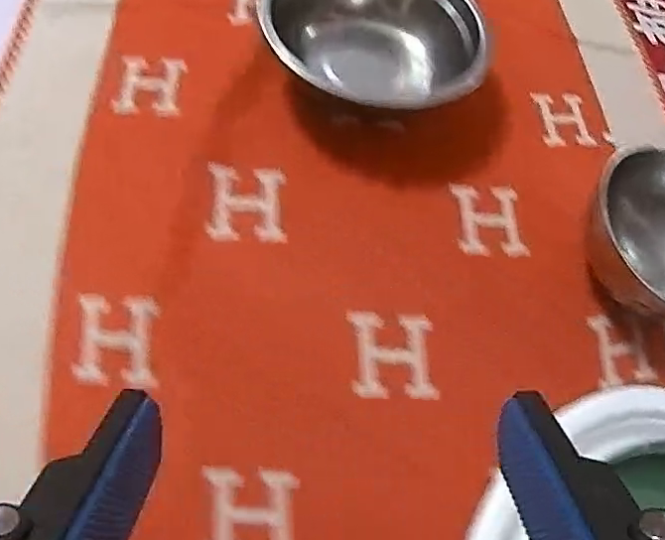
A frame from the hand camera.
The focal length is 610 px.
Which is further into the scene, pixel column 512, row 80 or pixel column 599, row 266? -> pixel column 512, row 80
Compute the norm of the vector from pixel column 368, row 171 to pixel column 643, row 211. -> 17.5 centimetres
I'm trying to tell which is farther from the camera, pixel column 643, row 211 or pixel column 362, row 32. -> pixel column 362, row 32
